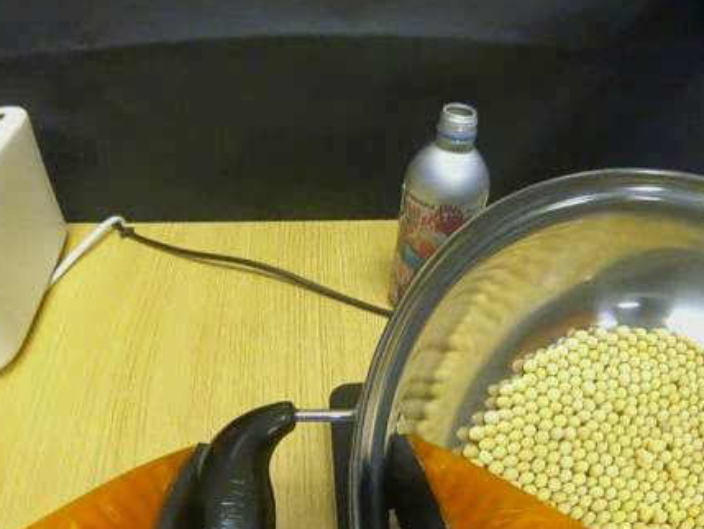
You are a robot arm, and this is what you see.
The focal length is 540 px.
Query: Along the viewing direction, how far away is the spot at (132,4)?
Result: The spot at (132,4) sits about 457 millimeters away.
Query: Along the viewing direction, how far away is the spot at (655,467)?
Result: The spot at (655,467) sits about 180 millimeters away.
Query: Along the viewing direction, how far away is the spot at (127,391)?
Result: The spot at (127,391) sits about 355 millimeters away.
